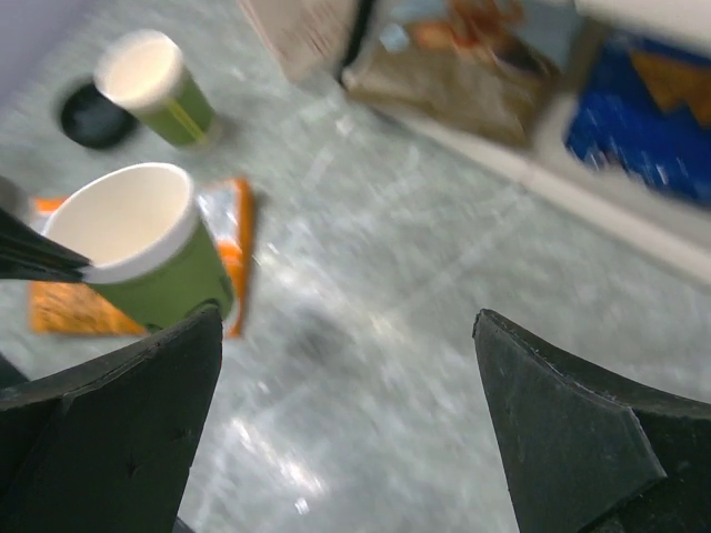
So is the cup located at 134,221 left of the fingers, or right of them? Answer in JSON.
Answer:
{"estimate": "left"}
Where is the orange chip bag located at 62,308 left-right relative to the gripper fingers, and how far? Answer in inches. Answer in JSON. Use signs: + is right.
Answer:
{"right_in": -12.2}
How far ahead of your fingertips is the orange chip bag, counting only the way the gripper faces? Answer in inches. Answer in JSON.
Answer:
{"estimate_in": 6.7}
